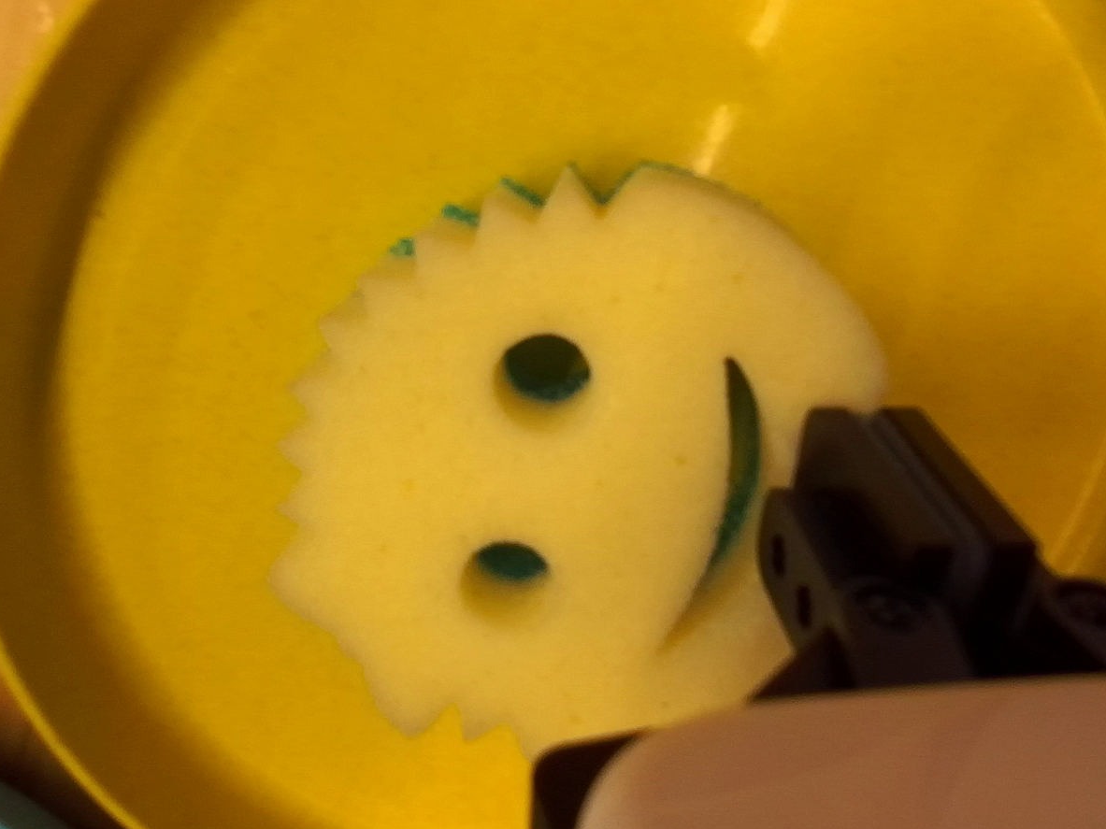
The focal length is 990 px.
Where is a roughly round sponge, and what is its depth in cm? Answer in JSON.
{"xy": [591, 349], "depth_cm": 15.5}
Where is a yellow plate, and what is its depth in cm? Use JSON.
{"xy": [1014, 152], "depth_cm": 18.9}
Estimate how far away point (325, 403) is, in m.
0.16
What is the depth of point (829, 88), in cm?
18.2
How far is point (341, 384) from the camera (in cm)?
15.8
